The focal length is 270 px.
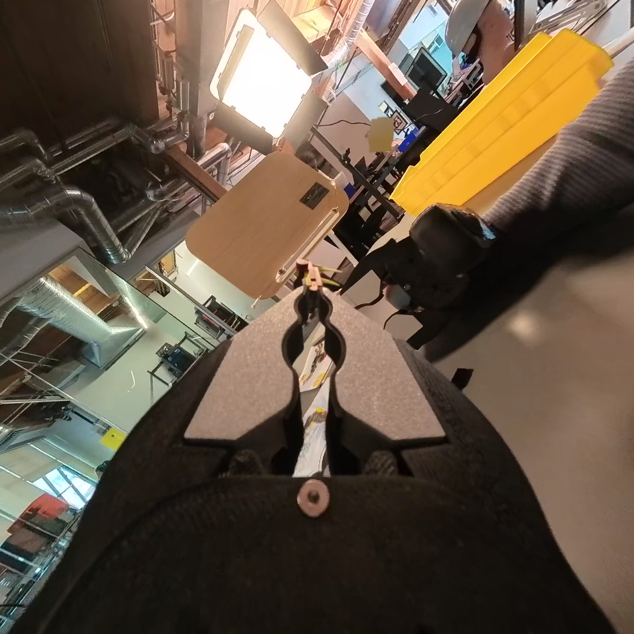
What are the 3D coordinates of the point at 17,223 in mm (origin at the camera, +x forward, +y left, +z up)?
(2086, 2353, 734)

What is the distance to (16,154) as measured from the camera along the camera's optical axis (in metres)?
2.125

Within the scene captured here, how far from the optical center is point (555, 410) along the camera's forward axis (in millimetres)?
148

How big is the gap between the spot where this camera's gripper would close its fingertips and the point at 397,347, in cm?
7.1

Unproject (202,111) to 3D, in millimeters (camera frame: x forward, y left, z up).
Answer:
(2843, 1227, 2201)

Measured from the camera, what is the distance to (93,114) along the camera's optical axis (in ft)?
8.025

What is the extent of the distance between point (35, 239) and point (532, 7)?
334.0 centimetres

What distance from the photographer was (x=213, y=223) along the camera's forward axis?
57.5 centimetres

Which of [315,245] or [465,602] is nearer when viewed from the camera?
[465,602]

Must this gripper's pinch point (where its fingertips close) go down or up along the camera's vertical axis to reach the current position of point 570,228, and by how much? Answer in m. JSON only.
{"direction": "up", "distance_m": 0.060}

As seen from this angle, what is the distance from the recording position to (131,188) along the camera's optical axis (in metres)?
3.270

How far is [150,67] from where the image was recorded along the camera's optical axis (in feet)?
7.677

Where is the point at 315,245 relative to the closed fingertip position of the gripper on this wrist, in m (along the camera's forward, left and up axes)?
(0.430, 0.003, 0.141)

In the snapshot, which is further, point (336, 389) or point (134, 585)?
point (336, 389)

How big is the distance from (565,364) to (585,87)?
1.359 feet

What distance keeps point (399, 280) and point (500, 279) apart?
100 millimetres

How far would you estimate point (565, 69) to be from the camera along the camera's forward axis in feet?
1.090

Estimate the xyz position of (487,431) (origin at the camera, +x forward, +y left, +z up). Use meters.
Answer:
(0.066, -0.043, -0.029)

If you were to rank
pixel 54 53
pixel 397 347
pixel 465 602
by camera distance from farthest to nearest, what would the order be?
pixel 54 53
pixel 397 347
pixel 465 602

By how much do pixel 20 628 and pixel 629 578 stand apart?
6.72 inches

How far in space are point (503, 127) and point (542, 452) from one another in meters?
0.457

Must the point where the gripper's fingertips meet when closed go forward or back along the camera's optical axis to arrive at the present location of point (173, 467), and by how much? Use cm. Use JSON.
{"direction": "back", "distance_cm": 9.4}

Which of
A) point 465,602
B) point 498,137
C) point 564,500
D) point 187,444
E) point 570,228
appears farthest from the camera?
point 498,137

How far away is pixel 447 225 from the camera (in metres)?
0.150

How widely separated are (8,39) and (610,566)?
3215mm

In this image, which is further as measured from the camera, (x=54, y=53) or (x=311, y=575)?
(x=54, y=53)

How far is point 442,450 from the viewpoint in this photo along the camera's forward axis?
62 mm
